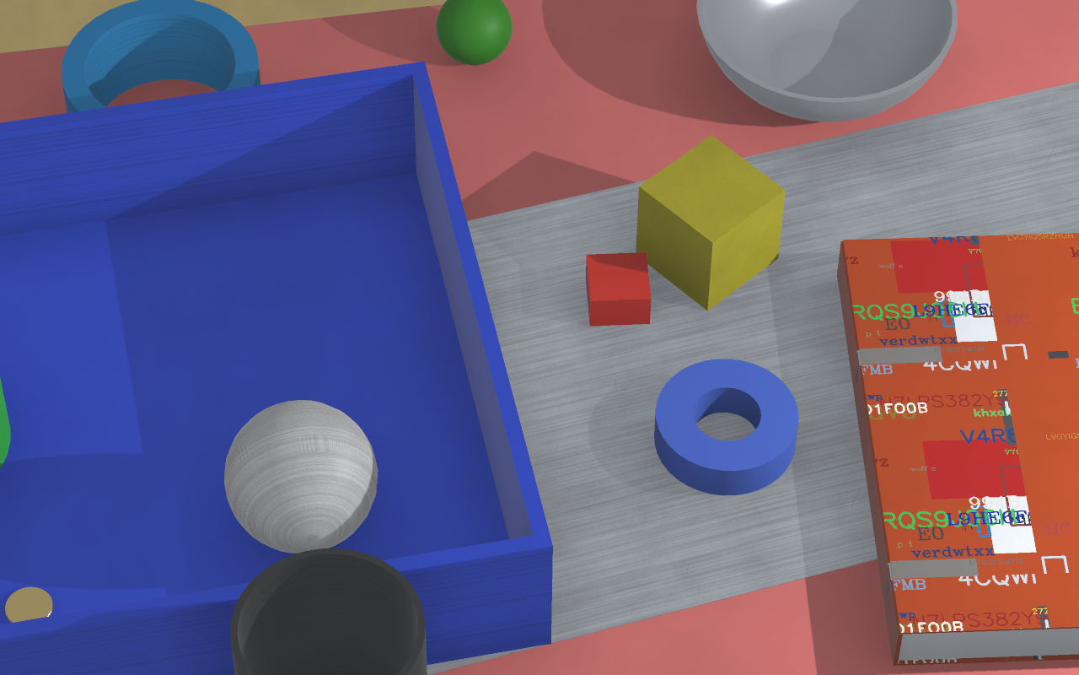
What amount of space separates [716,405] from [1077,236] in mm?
202

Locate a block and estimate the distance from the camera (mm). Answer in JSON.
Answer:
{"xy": [618, 288], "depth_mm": 1489}

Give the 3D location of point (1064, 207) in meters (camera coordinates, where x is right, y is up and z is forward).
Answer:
(0.266, 0.066, 1.551)

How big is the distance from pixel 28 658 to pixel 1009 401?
0.470m

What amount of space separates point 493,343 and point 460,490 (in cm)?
7.9

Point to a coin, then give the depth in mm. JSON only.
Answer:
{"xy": [29, 604], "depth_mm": 1385}

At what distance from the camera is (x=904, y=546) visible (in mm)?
1383

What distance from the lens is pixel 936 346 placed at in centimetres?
145.8

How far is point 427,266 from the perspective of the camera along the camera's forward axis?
1.519m

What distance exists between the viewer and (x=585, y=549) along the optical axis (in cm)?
141.2

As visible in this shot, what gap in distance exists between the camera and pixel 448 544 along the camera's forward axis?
1410 mm

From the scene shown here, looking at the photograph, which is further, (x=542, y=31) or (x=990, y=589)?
(x=542, y=31)

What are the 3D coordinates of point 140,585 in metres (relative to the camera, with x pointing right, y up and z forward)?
(-0.182, -0.113, 1.394)

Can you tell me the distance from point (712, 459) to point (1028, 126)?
29.0 cm

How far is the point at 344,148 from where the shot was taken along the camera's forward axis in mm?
1533

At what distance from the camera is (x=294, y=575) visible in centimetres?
128.6

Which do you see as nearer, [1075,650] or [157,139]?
[1075,650]

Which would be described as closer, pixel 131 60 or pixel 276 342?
pixel 276 342

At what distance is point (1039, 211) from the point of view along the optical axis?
5.082ft
